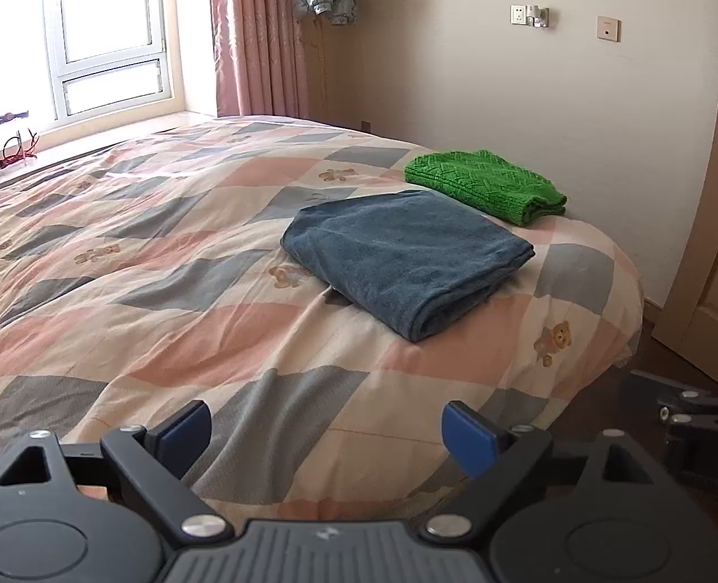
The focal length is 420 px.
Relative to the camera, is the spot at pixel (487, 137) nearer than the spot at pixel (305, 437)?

No

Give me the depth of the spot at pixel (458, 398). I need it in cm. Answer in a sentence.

Measured from the camera, the spot at pixel (458, 398) is 36.7 centimetres away.

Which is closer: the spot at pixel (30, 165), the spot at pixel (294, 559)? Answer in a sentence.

Looking at the spot at pixel (30, 165) and the spot at pixel (294, 559), what sits nearer the lens is the spot at pixel (294, 559).

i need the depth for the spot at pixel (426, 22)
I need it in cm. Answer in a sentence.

The camera sees the spot at pixel (426, 22) at a depth of 177.6 centimetres.

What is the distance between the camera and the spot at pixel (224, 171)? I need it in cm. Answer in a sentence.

The photo places the spot at pixel (224, 171) at a depth of 80.8 centimetres.

